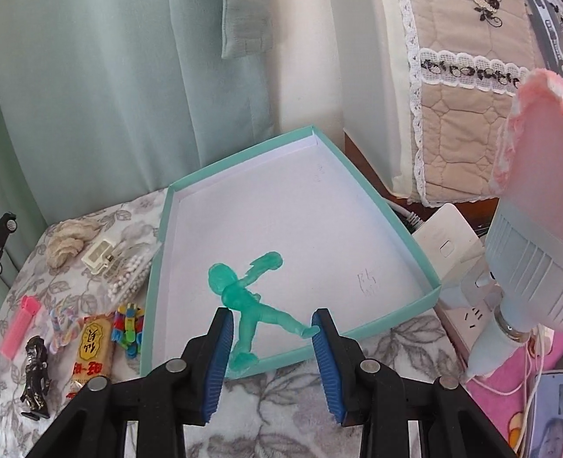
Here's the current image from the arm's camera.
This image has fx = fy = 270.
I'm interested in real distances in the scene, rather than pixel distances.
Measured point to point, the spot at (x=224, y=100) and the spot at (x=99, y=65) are 20.6 cm apart.
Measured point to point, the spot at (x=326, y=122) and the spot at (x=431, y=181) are 23.0 cm apart.
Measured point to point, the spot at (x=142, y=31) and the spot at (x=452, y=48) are 36.9 cm apart.
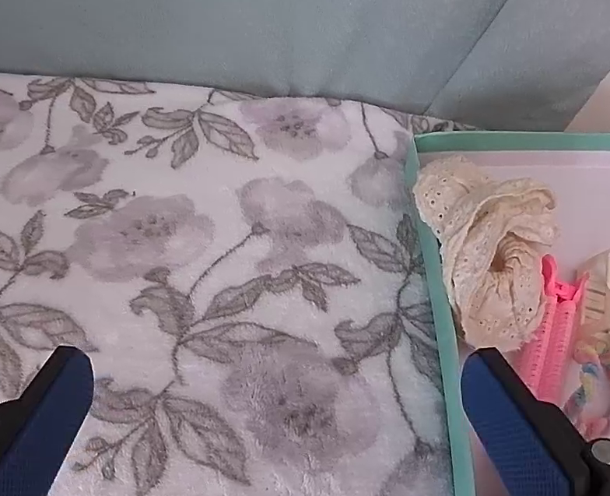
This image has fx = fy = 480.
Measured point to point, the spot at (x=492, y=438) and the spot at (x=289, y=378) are 14.4 cm apart.
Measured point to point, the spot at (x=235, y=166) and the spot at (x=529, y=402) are 24.4 cm apart.
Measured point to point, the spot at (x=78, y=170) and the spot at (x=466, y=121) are 28.1 cm apart.
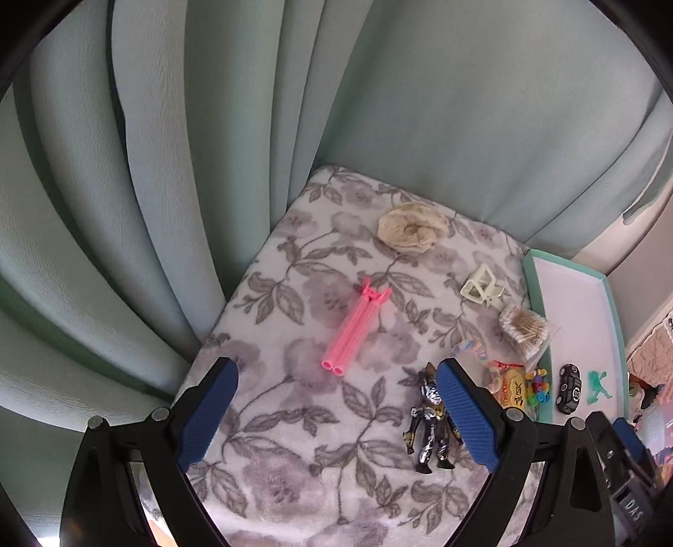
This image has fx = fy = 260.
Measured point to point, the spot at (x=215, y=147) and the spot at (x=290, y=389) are 22.1 cm apart.
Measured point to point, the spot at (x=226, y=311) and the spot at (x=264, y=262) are 7.3 cm apart.
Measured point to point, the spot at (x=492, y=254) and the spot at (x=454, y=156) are 17.0 cm apart.
